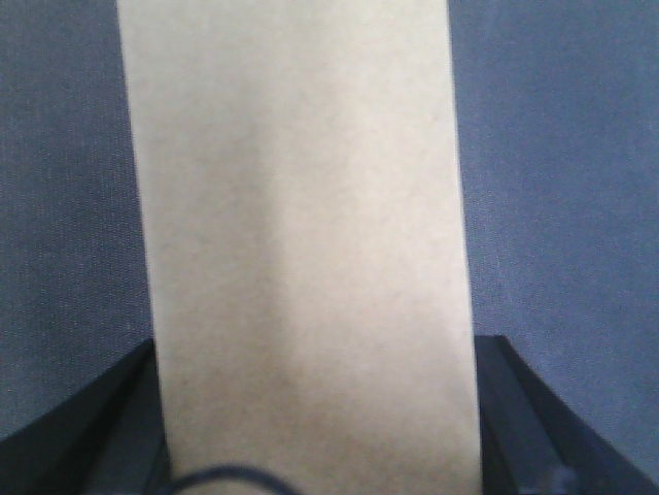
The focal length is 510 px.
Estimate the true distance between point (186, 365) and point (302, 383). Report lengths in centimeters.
1.8 centimeters
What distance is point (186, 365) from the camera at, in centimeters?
7.9 centimeters
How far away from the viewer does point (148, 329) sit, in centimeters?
30.3 centimeters
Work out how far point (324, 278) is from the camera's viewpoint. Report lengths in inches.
3.1 inches
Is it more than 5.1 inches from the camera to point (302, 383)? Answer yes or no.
No
